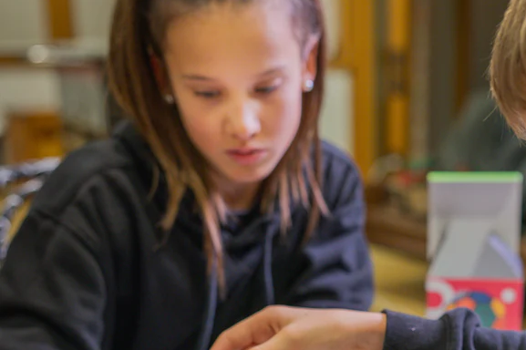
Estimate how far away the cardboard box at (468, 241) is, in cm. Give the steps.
Edges: (486, 172), (485, 326)
Actual size ≈ 19.6 cm
Size in the image = √((486 − 485)² + (326 − 172)²) = 154 px
Focal length ≈ 840 px
Distance from the camera = focal length × actual size ÷ size in the image = 840 × 19.6 ÷ 154 = 106.9 cm
